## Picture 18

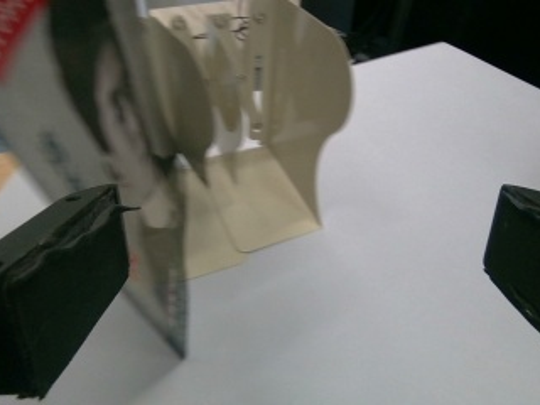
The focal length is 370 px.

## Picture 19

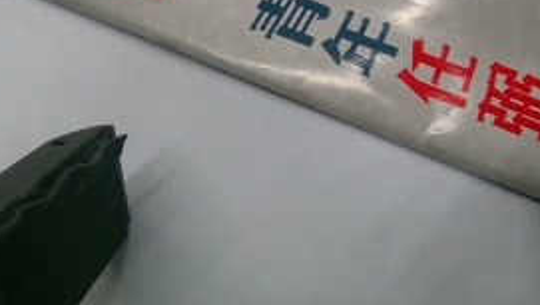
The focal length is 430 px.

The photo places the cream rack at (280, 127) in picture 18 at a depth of 38 cm.
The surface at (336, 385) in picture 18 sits 25 cm from the camera.
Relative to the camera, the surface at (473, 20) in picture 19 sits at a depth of 11 cm.
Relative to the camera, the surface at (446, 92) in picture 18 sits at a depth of 55 cm.
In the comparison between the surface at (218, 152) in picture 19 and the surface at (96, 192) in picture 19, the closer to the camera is the surface at (96, 192) in picture 19.
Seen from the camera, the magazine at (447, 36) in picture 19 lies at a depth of 11 cm.
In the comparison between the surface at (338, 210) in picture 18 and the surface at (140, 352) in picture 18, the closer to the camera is the surface at (140, 352) in picture 18.
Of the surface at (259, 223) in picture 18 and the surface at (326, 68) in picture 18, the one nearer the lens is the surface at (326, 68) in picture 18.
